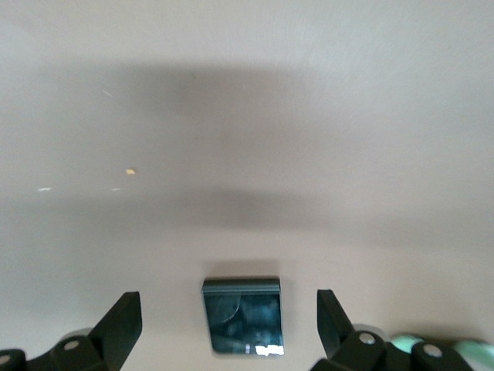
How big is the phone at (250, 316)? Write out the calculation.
Real size ≈ 7.1 cm
Edges: (206, 318), (280, 315)
Size in pixels = √((280 − 206)² + (318 − 315)²) = 74 px
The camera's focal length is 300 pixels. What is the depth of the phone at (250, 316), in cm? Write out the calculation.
Distance = focal length × real size ÷ size in pixels = 300 × 7.1 ÷ 74 = 28.8 cm
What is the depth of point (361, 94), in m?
0.218
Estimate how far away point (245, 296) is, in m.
0.277
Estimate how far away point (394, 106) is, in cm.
21.9
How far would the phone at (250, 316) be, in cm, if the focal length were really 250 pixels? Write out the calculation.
Distance = focal length × real size ÷ size in pixels = 250 × 7.1 ÷ 74 = 24.0 cm
